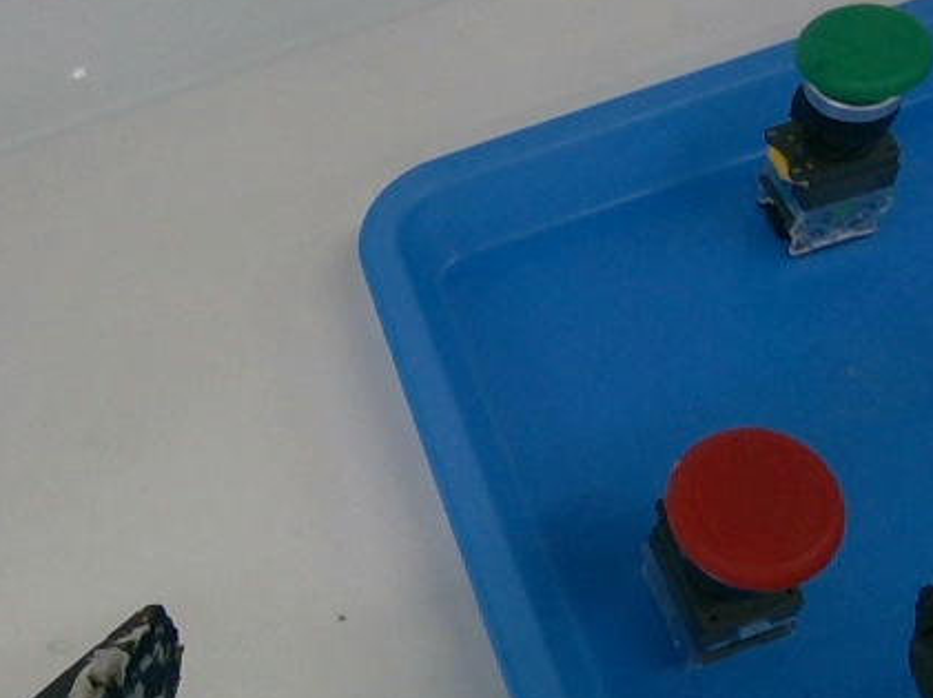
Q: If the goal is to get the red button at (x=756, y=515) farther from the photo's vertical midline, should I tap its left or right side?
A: left
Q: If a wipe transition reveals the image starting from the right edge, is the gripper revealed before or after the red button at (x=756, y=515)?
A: after
